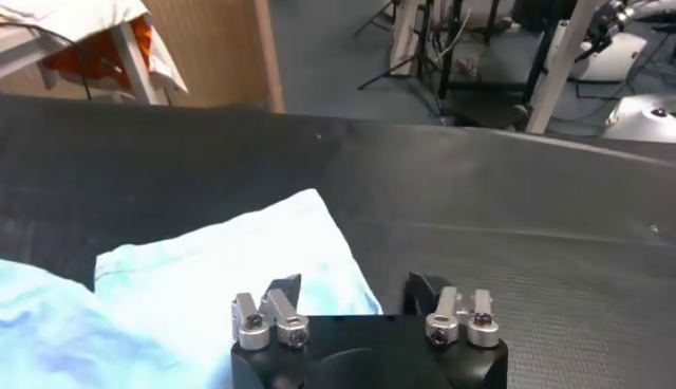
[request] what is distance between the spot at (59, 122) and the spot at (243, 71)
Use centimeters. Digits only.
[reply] 150.9
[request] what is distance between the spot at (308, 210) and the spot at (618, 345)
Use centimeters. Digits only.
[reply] 21.2
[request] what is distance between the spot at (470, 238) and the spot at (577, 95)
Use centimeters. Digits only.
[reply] 237.4
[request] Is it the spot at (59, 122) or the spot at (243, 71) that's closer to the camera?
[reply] spot at (59, 122)
